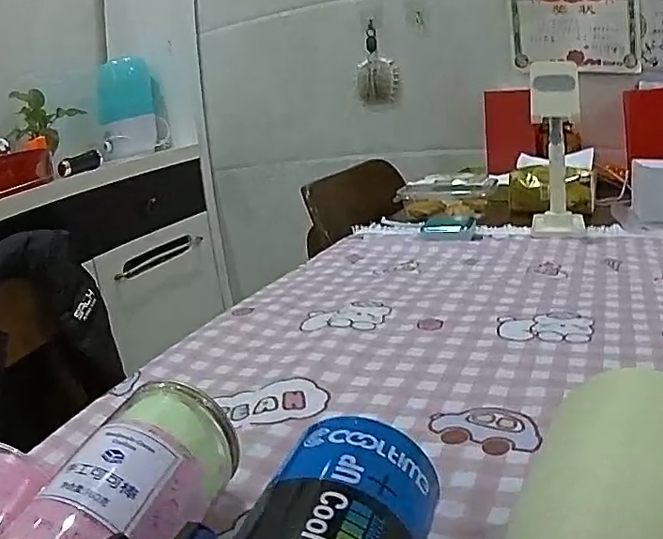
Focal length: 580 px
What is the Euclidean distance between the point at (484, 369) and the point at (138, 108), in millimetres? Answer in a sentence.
Taking depth into account, the point at (484, 369) and the point at (138, 108) are 1383 mm apart.
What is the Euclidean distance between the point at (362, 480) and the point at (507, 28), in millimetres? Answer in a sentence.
Taking depth into account, the point at (362, 480) and the point at (507, 28) are 1190 mm apart.
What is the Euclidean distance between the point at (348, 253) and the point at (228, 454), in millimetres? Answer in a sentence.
Taking depth into account, the point at (348, 253) and the point at (228, 454) are 476 mm apart.
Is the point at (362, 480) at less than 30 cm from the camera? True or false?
True.
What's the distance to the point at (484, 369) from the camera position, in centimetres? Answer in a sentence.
The point at (484, 369) appears at a camera distance of 38.4 cm.
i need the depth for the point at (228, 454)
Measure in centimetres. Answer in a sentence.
The point at (228, 454) is at a depth of 26.9 cm.
